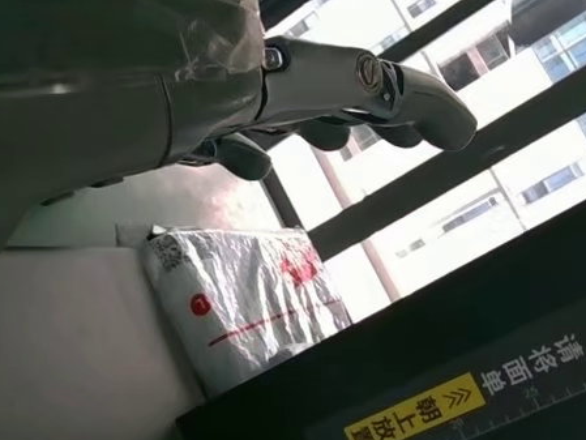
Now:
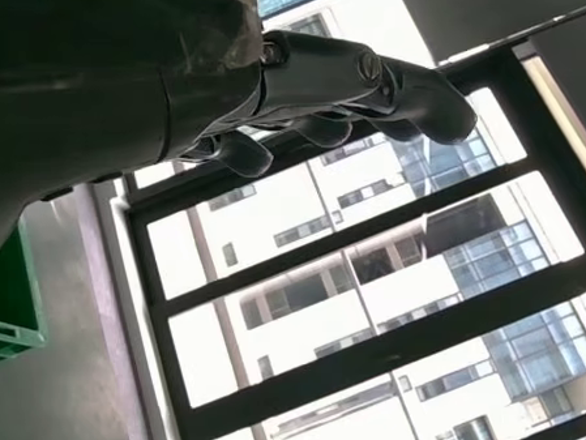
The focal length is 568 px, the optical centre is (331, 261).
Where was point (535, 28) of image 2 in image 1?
out of view
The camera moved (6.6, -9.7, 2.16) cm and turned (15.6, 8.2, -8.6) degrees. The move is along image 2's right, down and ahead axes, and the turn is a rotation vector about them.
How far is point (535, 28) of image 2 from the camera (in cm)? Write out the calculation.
In image 1: out of view, so can't triangulate
Estimated depth ≈ 303.3 cm
